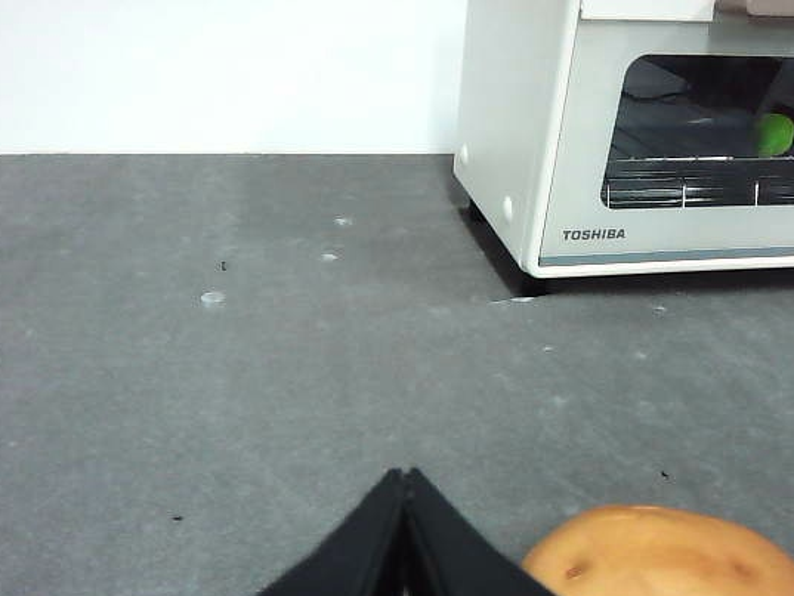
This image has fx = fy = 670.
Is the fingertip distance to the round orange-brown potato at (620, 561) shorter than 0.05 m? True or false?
False.
